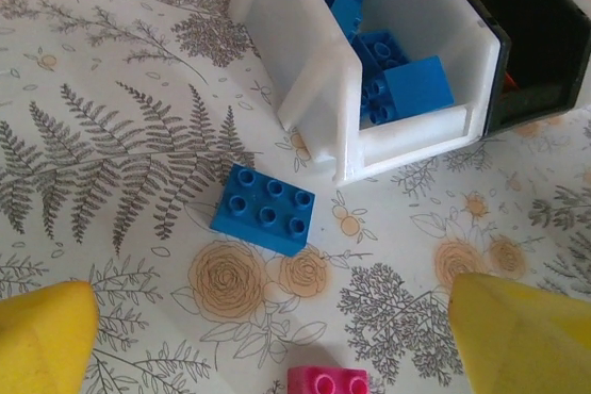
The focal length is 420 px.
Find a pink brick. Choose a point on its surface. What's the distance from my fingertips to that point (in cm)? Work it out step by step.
Where the fingertips would meet: at (272, 298), depth ~ 9.4 cm
Pink brick: at (329, 384), depth ~ 17.6 cm
Forward = object depth - fingertip depth = 17.6 - 9.4 = 8.2 cm
Right of the fingertips ~ 2.6 cm
Down from the fingertips ~ 6.7 cm
Distance = sqrt(forward**2 + right**2 + down**2) = sqrt(8.2**2 + 2.6**2 + 6.7**2) = 10.9 cm
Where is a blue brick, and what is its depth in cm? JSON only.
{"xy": [262, 209], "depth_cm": 20.7}
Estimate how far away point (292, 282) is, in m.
0.217
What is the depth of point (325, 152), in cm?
24.7
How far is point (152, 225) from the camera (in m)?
0.209
